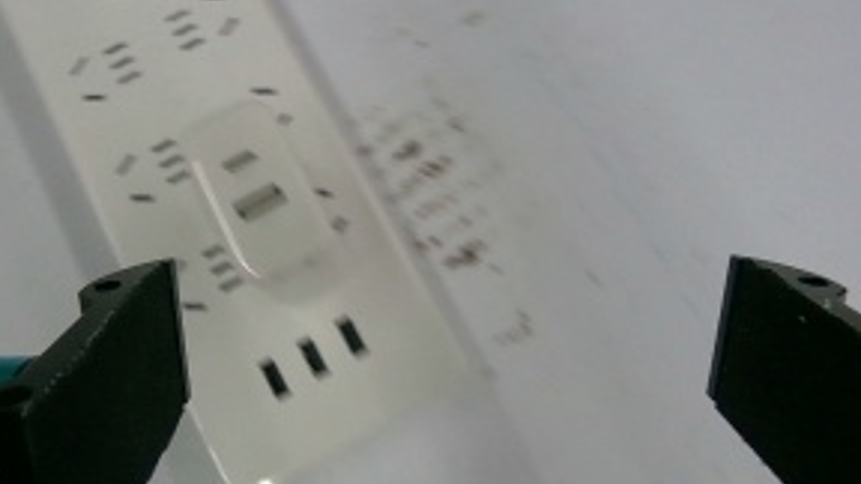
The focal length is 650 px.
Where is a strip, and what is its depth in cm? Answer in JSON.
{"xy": [118, 31], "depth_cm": 23.2}
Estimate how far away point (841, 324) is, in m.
0.08
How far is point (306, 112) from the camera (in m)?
0.22
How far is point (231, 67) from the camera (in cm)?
22.7
